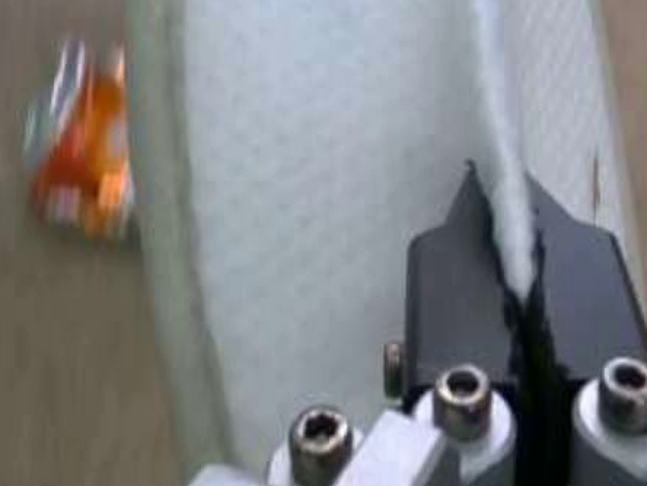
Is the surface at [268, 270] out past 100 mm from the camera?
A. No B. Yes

B

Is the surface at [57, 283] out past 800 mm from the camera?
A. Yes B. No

B

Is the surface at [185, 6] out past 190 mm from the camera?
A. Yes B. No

B

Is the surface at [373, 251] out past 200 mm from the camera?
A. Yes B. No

B

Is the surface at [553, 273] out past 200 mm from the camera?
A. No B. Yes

A

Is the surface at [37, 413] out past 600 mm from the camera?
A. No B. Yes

A

